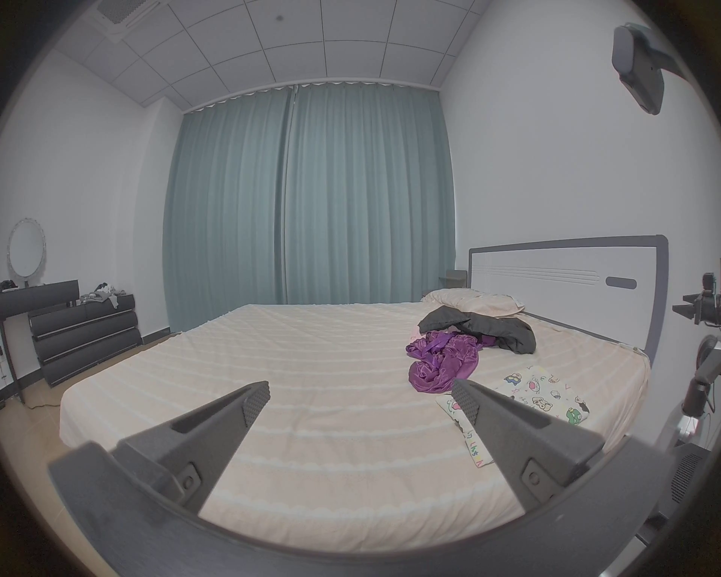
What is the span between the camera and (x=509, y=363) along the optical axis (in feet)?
1.700

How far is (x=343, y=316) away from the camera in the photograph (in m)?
1.187

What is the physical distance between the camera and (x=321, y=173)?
1703mm

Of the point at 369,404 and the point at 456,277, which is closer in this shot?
the point at 369,404

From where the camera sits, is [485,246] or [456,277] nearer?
[485,246]

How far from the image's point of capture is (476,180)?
1.418 metres

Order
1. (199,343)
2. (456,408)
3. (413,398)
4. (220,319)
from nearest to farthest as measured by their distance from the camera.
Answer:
(456,408) < (413,398) < (199,343) < (220,319)

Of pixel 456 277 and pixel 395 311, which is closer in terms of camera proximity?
pixel 395 311

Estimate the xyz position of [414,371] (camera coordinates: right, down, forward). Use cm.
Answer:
(14.8, 22.4, 49.4)

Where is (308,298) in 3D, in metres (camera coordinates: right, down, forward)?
(-0.494, 0.097, 1.826)

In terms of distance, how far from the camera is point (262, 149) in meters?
1.628

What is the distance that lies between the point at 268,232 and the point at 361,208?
91.4 centimetres

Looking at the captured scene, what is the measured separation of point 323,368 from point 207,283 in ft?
6.315

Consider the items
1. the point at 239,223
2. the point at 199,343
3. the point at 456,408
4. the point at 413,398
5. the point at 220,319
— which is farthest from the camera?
the point at 239,223

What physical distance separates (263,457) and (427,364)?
1.501 ft

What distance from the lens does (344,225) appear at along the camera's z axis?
5.816 ft

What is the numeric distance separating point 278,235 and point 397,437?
6.112 ft

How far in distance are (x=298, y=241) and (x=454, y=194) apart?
1671mm

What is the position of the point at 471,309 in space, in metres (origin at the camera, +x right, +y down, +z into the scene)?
(0.642, 0.121, 1.020)

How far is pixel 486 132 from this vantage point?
3.711ft

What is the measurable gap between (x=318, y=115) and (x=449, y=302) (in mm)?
2238

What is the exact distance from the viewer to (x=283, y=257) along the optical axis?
5.810 feet

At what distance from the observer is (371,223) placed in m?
1.785
